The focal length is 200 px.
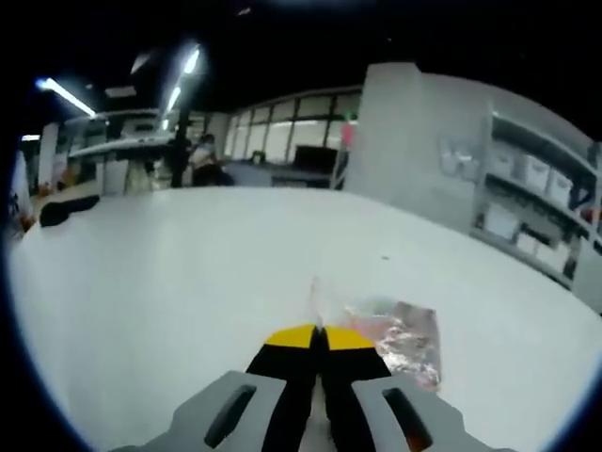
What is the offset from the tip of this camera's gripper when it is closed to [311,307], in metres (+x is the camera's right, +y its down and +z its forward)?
(-0.012, 0.004, 0.023)

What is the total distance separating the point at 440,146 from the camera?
1.762 metres

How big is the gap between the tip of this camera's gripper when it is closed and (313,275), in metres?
0.079

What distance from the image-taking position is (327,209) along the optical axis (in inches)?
20.60

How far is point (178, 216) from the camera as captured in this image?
28.2 cm

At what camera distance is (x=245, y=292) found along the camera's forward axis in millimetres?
156

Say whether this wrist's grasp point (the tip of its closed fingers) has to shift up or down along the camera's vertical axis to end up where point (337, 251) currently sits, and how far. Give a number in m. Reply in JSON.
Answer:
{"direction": "up", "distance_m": 0.029}

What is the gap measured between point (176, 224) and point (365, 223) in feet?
1.263

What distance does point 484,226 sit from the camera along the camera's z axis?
1409mm

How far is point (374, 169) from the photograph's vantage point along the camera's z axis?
236.9cm

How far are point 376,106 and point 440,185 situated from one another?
1326 mm

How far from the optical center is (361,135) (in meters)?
2.406

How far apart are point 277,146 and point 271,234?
4299mm

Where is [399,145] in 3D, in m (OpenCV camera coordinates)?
(1.049, -1.059, 2.099)

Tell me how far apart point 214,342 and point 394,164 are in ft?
8.217

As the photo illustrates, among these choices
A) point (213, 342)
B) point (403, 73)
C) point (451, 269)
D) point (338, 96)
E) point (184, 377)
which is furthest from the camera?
point (338, 96)

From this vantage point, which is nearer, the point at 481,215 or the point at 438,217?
the point at 481,215

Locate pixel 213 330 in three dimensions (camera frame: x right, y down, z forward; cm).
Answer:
(-6.6, 6.5, 10.9)

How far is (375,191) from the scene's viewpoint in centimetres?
241.7

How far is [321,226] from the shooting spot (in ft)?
1.212

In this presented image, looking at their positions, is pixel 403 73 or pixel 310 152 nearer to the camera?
pixel 403 73

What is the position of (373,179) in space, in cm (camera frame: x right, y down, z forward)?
(77.8, -67.9, 240.1)

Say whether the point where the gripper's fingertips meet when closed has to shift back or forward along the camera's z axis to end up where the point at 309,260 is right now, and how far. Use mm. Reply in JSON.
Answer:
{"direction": "forward", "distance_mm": 107}

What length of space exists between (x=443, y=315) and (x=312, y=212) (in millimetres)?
359

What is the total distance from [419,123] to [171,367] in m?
2.635

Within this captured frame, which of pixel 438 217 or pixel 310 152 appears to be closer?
pixel 438 217

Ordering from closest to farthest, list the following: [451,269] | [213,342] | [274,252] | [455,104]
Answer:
[213,342] → [274,252] → [451,269] → [455,104]
